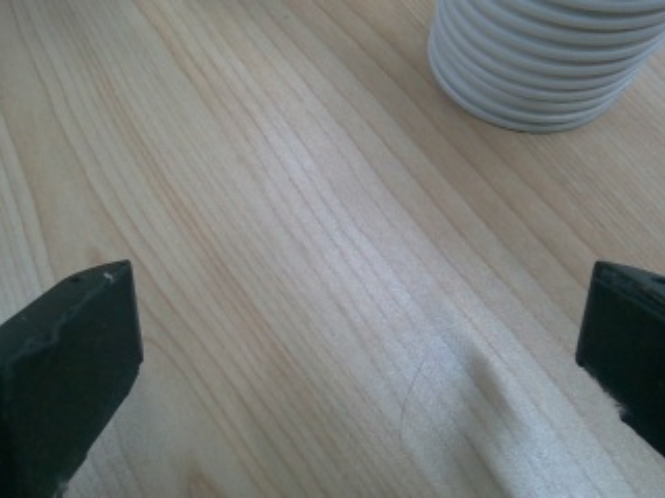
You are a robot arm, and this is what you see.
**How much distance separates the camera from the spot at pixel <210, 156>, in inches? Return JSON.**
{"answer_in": 6.1}

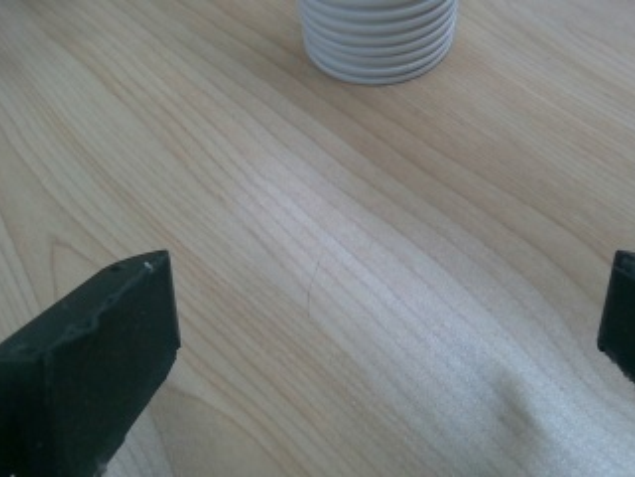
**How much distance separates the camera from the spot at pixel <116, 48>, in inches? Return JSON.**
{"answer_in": 9.1}

